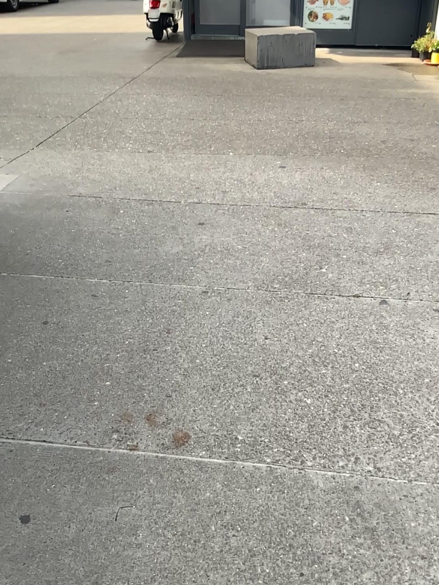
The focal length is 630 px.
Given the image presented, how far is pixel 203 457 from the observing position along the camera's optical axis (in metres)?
2.01

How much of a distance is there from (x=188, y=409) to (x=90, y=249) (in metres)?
1.51

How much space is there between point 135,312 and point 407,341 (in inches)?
46.7

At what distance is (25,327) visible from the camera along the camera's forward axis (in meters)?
2.73

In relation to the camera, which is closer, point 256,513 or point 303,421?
point 256,513

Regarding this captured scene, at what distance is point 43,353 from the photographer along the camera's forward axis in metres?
2.54

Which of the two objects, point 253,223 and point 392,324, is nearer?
point 392,324

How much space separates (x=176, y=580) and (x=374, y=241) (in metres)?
2.39

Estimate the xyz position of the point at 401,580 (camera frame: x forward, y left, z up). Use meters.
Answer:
(1.59, -0.46, -0.73)

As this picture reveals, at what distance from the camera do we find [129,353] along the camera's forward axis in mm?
2539

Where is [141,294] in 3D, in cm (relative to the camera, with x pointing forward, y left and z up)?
(299, 37, -1)

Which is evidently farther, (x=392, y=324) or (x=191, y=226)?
(x=191, y=226)

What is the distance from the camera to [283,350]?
8.34ft

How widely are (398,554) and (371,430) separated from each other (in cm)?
50

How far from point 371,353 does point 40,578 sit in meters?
1.48

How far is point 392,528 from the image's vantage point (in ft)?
5.71

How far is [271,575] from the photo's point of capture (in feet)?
5.28

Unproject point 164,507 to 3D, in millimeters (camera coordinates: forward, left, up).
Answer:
(1820, 158, -621)

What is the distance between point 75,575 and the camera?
5.30 ft

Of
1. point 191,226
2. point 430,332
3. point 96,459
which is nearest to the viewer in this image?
point 96,459

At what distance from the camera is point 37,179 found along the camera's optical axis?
4.55 meters

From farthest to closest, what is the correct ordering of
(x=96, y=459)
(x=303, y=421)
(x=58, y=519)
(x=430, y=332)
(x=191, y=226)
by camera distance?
(x=191, y=226) > (x=430, y=332) > (x=303, y=421) > (x=96, y=459) > (x=58, y=519)

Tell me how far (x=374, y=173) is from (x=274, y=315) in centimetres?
224
